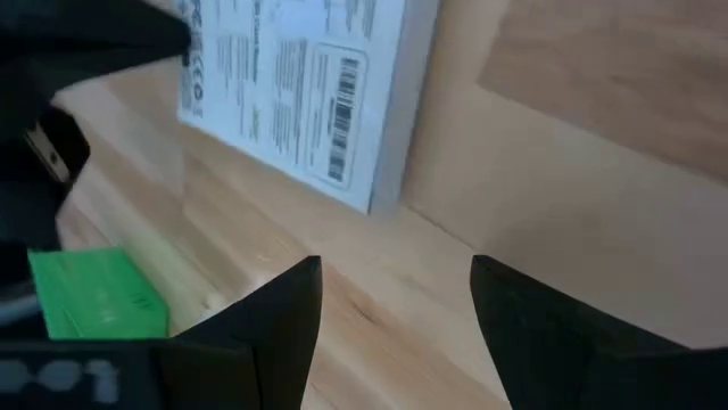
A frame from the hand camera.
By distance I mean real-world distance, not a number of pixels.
Question: I'm wondering how far the point at <46, 142> is from the point at <239, 385>.
Answer: ~0.203 m

Question: When you look at this photo, can you tell me which of the two, the point at <415, 339> or the point at <575, 375>, is positioned farther away from the camera that took it?
Answer: My answer is the point at <415, 339>.

Question: Please estimate how far the point at <575, 375> lies from the point at <647, 186>.
Answer: The distance is about 0.051 m.

Question: The point at <239, 385> and the point at <647, 186>: which one is nearer to the camera?
Answer: Should be the point at <239, 385>.

Question: What's the straight distance from the point at <471, 165> over to the point at <279, 106>?
Answer: The distance is about 0.074 m.

Question: Of the point at <279, 106> and the point at <471, 165>, is the latter farther from the camera? Yes or no?
Answer: no

Question: Distance of the point at <46, 142> from the lens?
Answer: Approximately 0.182 m.

